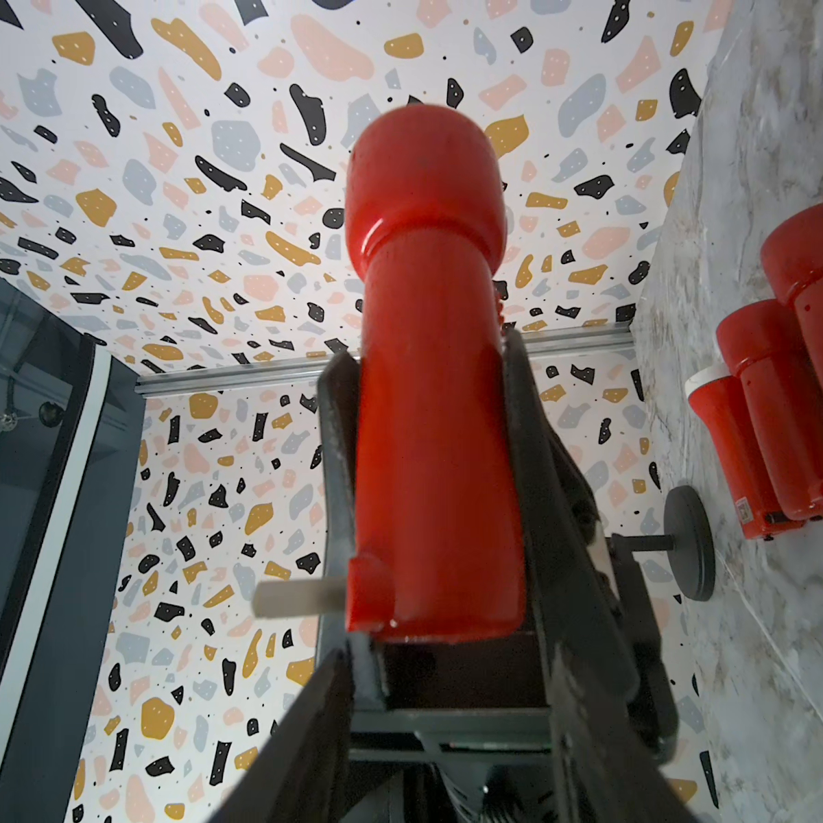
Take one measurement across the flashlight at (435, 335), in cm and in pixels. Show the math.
Actual size ≈ 12.2 cm
Opposite edges: (435, 106), (435, 642)
Size in pixels = 642 - 106 = 536 px
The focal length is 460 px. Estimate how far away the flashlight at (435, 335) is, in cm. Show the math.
Depth = focal length * actual size / size in pixels = 460 * 12.2 / 536 = 10.5 cm
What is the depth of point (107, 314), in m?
0.760
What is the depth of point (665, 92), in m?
0.445
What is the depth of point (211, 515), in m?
0.844
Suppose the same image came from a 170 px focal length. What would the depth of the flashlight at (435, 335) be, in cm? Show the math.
Depth = focal length * actual size / size in pixels = 170 * 12.2 / 536 = 3.9 cm
